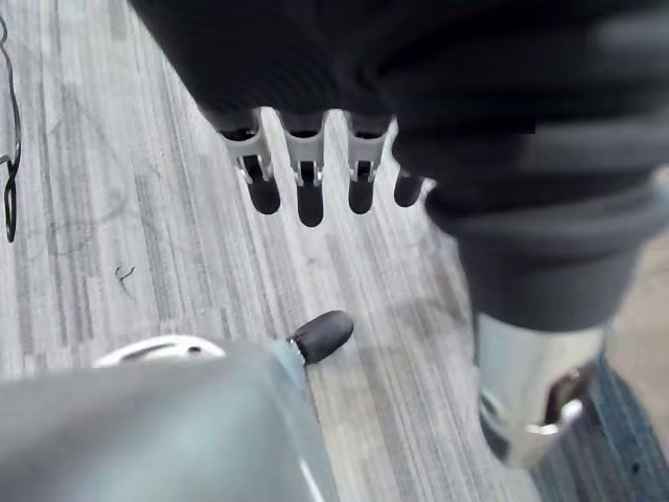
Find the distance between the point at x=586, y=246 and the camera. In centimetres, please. 5.0cm
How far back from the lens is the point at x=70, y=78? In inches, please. 25.2in
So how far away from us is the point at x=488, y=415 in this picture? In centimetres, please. 7.8cm
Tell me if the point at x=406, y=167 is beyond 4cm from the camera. yes
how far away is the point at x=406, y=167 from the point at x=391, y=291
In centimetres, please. 58.5cm
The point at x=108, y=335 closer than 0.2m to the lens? no
